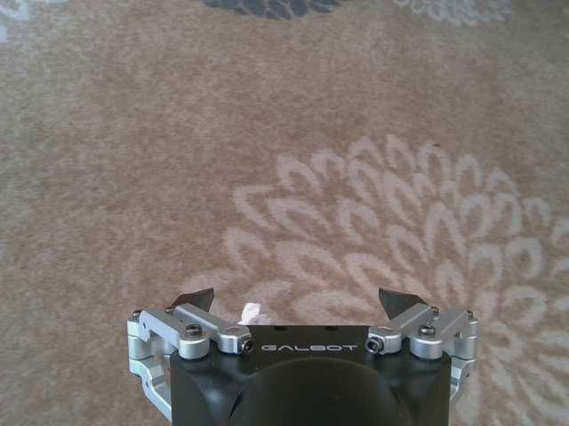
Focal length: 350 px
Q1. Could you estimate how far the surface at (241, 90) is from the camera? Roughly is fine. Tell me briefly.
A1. Roughly 16 in from the viewpoint.

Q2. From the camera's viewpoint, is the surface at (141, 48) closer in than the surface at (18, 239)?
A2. No

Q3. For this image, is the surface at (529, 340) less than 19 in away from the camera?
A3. Yes

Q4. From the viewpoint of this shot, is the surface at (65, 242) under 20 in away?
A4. Yes

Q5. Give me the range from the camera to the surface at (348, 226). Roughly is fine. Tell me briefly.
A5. It's about 13 in away.

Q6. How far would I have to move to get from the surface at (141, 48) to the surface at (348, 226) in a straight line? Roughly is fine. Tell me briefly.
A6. Around 12 in.

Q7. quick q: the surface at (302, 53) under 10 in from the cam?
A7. No

